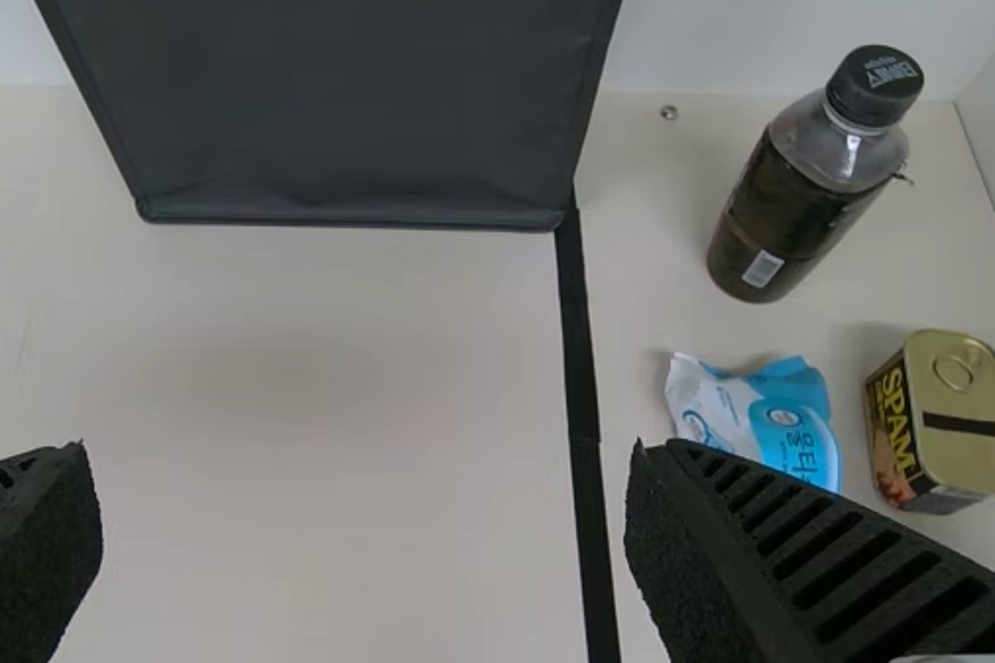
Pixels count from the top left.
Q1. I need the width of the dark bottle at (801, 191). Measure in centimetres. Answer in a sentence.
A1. To fit around the dark bottle at (801, 191), the fingers should spread 7 centimetres.

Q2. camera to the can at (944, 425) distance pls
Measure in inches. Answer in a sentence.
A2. Seen from the camera, the can at (944, 425) lies at a depth of 17 inches.

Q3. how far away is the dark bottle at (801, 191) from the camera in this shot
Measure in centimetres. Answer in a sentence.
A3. The distance from the camera to the dark bottle at (801, 191) is 44 centimetres.

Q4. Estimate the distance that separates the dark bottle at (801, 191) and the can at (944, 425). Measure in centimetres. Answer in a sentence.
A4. A straight line from the dark bottle at (801, 191) to the can at (944, 425) would be 16 centimetres long.

